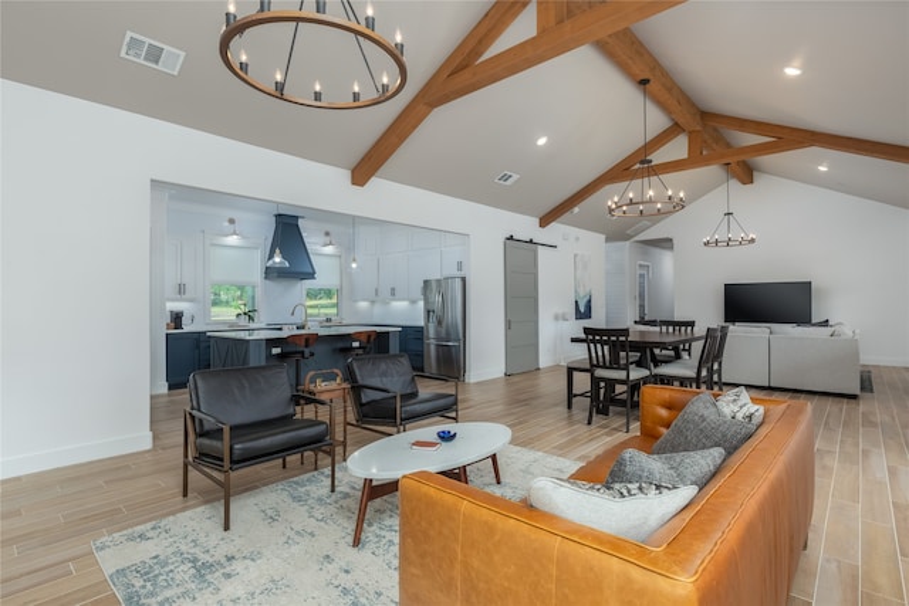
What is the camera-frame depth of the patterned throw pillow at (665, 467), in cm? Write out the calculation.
Edges: (610, 469), (720, 467)
Physical size across the view ~ 32.1 cm
Size in the image = sqrt((720 - 610)**2 + (469 - 467)**2) = 110 px
Focal length ~ 460 px
Distance from the camera = focal length * physical size / size in the image = 460 * 32.1 / 110 = 134.2 cm
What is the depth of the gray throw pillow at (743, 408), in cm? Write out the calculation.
Edges: (717, 407), (764, 408)
Physical size across the view ~ 22.0 cm
Size in the image = sqrt((764 - 717)**2 + (408 - 407)**2) = 47 px
Distance from the camera = focal length * physical size / size in the image = 460 * 22.0 / 47 = 215.3 cm
